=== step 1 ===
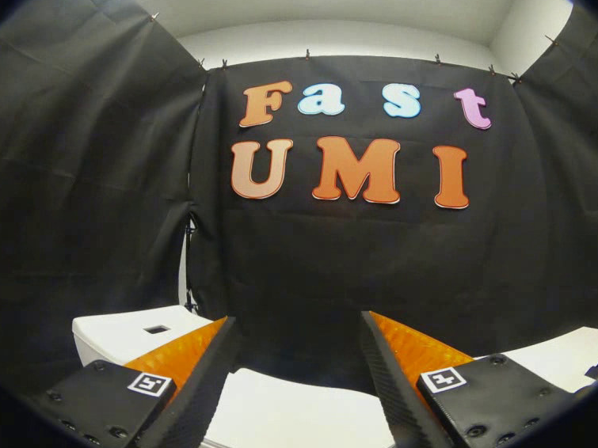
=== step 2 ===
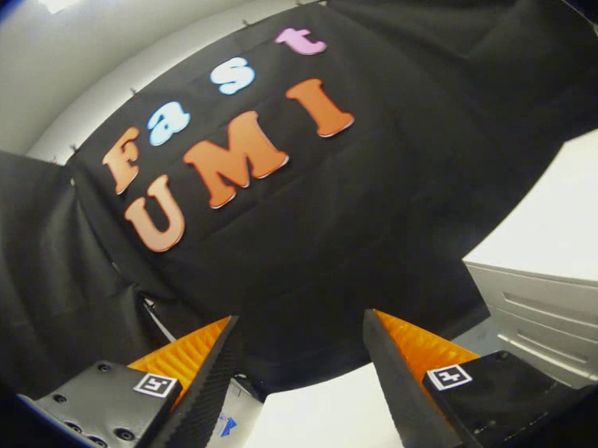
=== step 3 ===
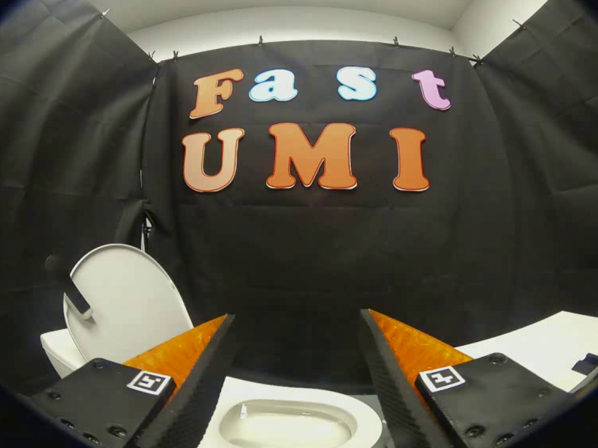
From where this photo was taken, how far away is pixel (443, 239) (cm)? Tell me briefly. The camera is 106.3 cm from pixel (443, 239).
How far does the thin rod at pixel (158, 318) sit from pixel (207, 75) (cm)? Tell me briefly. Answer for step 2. Straight line: 156.3 cm.
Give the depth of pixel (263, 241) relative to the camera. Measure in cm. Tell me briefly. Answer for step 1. 127.6 cm, roughly.
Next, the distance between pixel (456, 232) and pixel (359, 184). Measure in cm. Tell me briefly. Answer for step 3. About 53.1 cm, straight-line.
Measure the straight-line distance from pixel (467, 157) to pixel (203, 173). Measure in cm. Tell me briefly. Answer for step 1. 143.5 cm or so.
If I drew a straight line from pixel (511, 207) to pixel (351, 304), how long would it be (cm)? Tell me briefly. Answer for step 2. About 94.2 cm, straight-line.
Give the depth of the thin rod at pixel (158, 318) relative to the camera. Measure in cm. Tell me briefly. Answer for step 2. Roughly 124.1 cm.
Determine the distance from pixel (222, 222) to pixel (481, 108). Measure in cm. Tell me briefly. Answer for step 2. They're about 138.5 cm apart.
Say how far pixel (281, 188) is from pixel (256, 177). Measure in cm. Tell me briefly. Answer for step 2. About 12.2 cm.
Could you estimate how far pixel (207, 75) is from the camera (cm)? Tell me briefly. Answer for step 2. Looks like 110.4 cm.
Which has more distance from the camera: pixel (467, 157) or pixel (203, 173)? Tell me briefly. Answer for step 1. Farther: pixel (203, 173)
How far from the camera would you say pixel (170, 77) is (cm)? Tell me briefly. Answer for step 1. Its depth is about 113.7 cm.
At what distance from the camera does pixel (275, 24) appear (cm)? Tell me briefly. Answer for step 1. Close to 166.2 cm.
